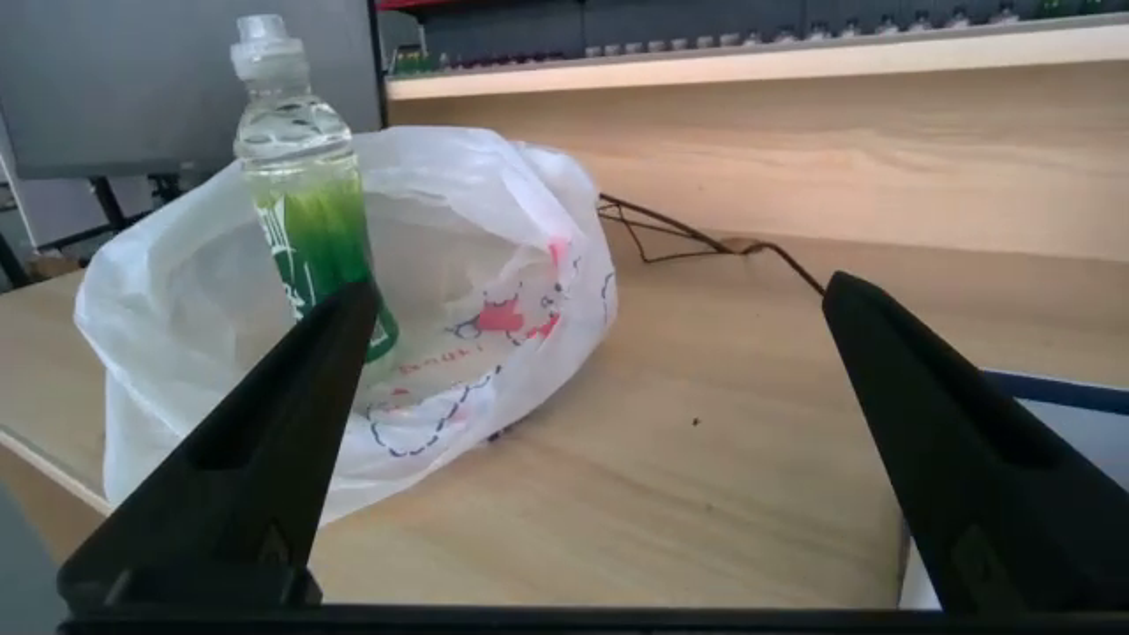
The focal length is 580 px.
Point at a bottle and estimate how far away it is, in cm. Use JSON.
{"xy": [295, 156], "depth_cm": 35.5}
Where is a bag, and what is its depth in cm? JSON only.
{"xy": [491, 258], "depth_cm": 51.3}
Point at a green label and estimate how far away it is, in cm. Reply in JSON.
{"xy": [314, 228], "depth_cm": 37.6}
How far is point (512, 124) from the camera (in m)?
0.692
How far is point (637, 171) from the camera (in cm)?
65.4
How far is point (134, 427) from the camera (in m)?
0.336
